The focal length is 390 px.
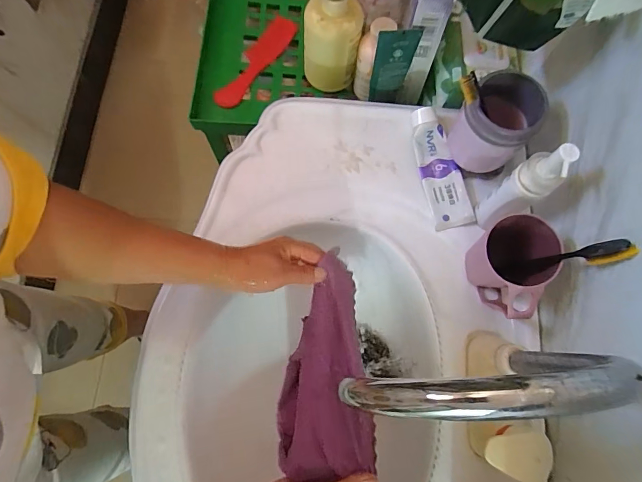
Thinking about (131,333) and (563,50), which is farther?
(131,333)

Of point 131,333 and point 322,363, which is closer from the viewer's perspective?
point 322,363

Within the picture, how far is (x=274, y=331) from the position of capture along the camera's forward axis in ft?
2.08

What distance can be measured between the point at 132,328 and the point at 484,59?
970mm

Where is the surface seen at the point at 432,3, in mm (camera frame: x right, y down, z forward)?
(133, -285, 471)

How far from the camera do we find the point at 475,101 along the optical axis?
0.41 metres

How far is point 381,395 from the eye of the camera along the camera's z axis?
9.25 inches

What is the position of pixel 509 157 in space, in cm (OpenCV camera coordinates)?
(23.9, -10.6, 49.9)

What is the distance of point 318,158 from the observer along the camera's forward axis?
0.55 metres

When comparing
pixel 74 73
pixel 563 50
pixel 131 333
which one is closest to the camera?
pixel 563 50

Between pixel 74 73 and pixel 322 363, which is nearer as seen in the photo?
pixel 322 363

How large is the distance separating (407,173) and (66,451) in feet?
2.01

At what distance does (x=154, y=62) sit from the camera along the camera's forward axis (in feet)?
4.30

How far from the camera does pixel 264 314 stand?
0.64 meters

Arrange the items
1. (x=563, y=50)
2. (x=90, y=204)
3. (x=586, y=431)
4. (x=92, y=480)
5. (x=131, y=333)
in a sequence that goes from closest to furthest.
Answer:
(x=90, y=204), (x=586, y=431), (x=563, y=50), (x=92, y=480), (x=131, y=333)

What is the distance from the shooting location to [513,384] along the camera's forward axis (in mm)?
202

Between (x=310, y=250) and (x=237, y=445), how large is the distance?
304 millimetres

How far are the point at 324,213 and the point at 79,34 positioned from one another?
3.824 feet

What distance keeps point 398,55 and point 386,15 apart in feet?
0.29

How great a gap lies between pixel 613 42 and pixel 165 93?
113.5 cm

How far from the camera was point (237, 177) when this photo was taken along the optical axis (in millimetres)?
534

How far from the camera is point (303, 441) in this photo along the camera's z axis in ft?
1.25

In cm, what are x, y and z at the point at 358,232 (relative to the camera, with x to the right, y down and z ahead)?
(5.1, -1.2, 53.8)
